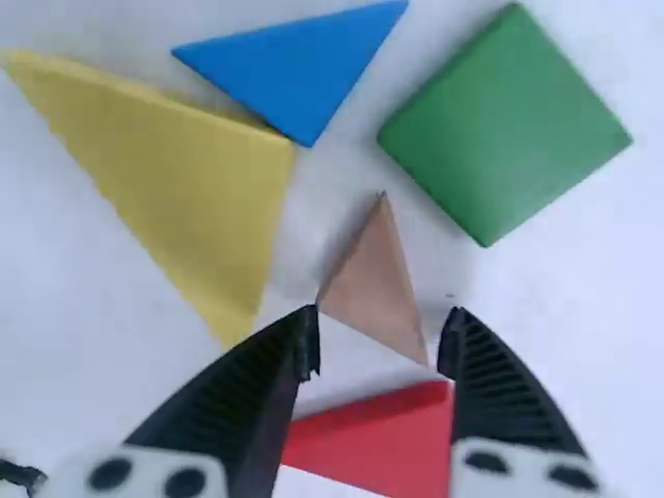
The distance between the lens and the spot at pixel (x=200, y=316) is 13 centimetres.
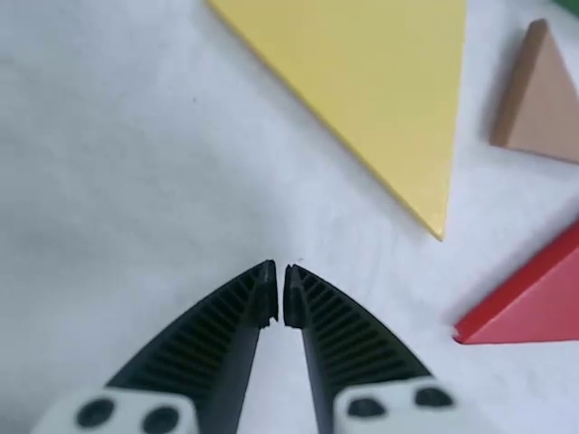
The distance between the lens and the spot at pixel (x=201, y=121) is 12 centimetres.
